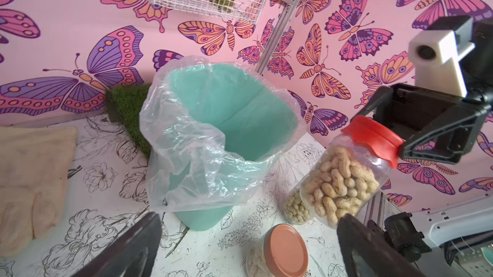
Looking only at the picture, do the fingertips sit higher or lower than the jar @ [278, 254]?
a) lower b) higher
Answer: b) higher
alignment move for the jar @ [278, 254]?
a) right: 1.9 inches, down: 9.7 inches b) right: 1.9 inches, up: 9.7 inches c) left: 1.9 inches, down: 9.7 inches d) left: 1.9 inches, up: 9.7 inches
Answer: a) right: 1.9 inches, down: 9.7 inches
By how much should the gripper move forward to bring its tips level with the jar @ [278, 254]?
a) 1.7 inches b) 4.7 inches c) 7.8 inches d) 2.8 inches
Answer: b) 4.7 inches
